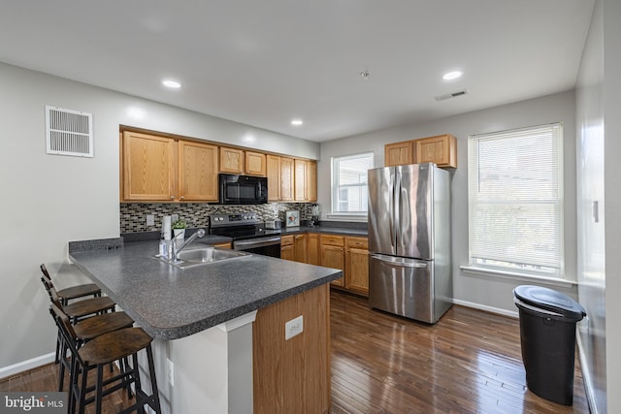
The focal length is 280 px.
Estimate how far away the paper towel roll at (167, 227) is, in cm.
330.7
